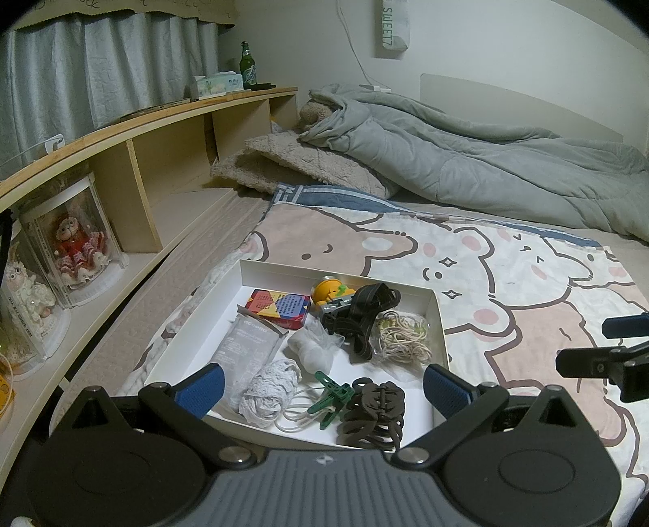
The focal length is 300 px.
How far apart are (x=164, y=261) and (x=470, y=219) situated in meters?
0.698

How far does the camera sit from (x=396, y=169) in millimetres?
782

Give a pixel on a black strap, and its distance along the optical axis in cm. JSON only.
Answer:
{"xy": [360, 312], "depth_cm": 40.1}

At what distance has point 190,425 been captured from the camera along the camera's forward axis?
0.229 ft

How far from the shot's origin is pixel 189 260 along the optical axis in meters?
0.586

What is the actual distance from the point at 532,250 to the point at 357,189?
1.554 ft

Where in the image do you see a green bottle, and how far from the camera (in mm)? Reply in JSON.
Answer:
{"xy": [247, 67], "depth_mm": 1022}

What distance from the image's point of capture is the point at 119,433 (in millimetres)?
59

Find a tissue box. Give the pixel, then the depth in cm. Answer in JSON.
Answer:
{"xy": [216, 84], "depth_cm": 80.9}

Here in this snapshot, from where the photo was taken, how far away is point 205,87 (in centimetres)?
78.9

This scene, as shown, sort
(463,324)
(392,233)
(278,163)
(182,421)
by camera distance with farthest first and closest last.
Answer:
(278,163) > (392,233) > (463,324) > (182,421)

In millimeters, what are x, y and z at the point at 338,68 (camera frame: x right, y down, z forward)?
(65, -1022, 1069)

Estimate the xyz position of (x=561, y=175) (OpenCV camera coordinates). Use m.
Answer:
(0.802, -0.411, 0.727)

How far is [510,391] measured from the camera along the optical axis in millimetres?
334

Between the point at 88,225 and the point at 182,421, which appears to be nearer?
the point at 182,421

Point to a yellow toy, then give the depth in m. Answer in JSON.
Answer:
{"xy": [329, 290], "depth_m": 0.420}

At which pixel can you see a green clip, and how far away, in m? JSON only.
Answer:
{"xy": [331, 397], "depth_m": 0.305}

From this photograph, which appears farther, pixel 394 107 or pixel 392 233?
pixel 394 107

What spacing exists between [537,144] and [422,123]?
53.2 centimetres

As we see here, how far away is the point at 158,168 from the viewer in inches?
31.44

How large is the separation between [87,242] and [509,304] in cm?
82.0

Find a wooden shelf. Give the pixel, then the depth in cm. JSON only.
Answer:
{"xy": [134, 174], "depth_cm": 45.7}

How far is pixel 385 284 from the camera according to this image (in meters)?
0.434
